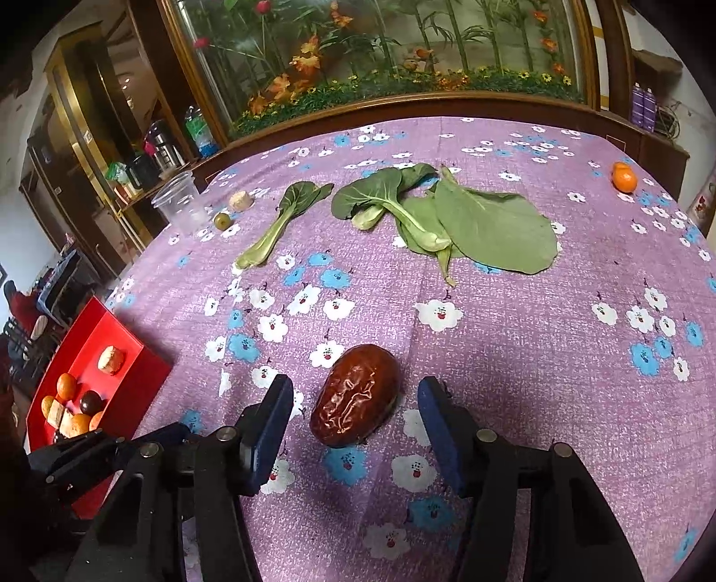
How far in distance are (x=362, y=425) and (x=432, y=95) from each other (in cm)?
116.9

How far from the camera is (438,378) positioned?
131 millimetres

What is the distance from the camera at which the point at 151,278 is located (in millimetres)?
300

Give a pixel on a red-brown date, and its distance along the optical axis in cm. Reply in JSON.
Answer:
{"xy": [355, 395], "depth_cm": 11.1}

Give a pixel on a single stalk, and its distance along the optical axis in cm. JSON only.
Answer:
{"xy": [278, 223], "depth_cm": 26.9}

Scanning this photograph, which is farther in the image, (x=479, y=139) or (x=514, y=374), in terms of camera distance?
(x=479, y=139)

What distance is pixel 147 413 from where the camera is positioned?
0.529 ft

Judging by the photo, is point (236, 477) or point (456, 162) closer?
point (236, 477)

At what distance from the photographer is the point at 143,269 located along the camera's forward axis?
0.330 m

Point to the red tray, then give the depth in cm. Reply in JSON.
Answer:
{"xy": [130, 381], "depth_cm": 15.0}

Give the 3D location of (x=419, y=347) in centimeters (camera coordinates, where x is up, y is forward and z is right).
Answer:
(-2.1, 14.4, 3.5)

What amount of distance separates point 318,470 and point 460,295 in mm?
127

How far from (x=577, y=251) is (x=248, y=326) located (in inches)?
9.97

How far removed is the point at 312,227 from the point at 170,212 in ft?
0.816

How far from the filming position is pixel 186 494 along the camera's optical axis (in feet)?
0.274

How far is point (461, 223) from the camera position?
0.188 metres

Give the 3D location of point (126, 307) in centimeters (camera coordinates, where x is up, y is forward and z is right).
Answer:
(0.2, 27.7, -30.5)

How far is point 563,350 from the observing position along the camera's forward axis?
0.385ft

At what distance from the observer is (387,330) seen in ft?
0.504

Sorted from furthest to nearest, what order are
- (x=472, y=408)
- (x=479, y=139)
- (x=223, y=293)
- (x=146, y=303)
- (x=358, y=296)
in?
(x=479, y=139), (x=146, y=303), (x=223, y=293), (x=358, y=296), (x=472, y=408)

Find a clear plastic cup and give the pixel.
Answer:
(178, 203)

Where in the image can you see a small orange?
[624, 177]

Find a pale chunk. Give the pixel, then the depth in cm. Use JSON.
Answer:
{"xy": [240, 200], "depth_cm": 33.2}
